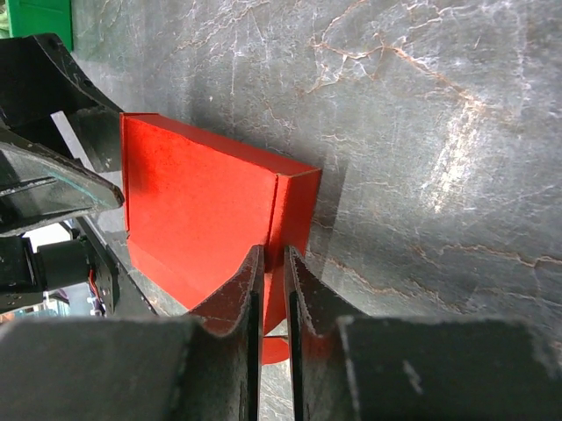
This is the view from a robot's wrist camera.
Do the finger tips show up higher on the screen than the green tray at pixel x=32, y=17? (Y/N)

N

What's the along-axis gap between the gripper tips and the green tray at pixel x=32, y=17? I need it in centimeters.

33.0

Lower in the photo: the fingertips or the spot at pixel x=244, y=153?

the fingertips

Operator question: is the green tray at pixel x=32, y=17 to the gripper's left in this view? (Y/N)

Y

